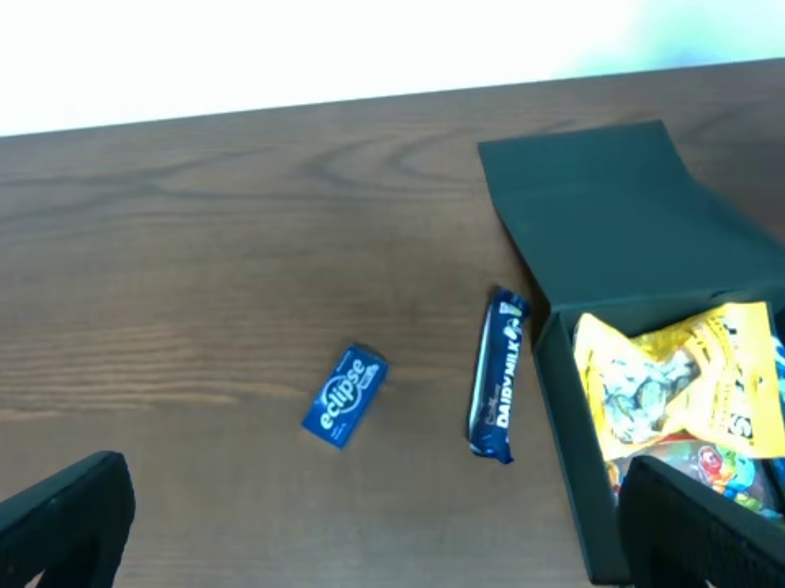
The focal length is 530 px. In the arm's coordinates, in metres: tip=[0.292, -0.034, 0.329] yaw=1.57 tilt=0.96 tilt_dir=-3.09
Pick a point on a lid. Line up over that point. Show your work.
Lid: at (625, 234)
Where the gripper would land: (395, 562)
Offset right in the picture: about 0.206 m
Offset up in the picture: about 0.259 m
Picture right, in the arm's axes = (cos(yaw), sin(yaw)) = (cos(1.57), sin(1.57)) = (0.001, 1.000)
Picture up, in the arm's axes = (-sin(yaw), cos(yaw)) = (-1.000, 0.001)
Move = offset right * picture right + offset up * picture up = 0.206 * (0.001, 1.000) + 0.259 * (-1.000, 0.001) = (-0.259, 0.206) m
New position = tip + move = (0.292, -0.034) + (-0.259, 0.206) = (0.033, 0.172) m
Distance to move = sqrt((-0.259)^2 + 0.206^2) = 0.331 m
Lined up before moving (within 0.02 m)? 0.331 >= 0.02, so no
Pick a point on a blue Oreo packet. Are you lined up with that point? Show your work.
Blue Oreo packet: at (345, 394)
Where the gripper would land: (395, 562)
Offset right in the picture: about -0.038 m
Offset up in the picture: about 0.121 m
Picture right, in the arm's axes = (cos(yaw), sin(yaw)) = (cos(1.57), sin(1.57)) = (0.001, 1.000)
Picture up, in the arm's axes = (-sin(yaw), cos(yaw)) = (-1.000, 0.001)
Move = offset right * picture right + offset up * picture up = -0.038 * (0.001, 1.000) + 0.121 * (-1.000, 0.001) = (-0.121, -0.038) m
New position = tip + move = (0.292, -0.034) + (-0.121, -0.038) = (0.171, -0.072) m
Distance to move = sqrt((-0.121)^2 + (-0.038)^2) = 0.127 m
Lined up (within 0.02 m)? 0.127 >= 0.02, so no
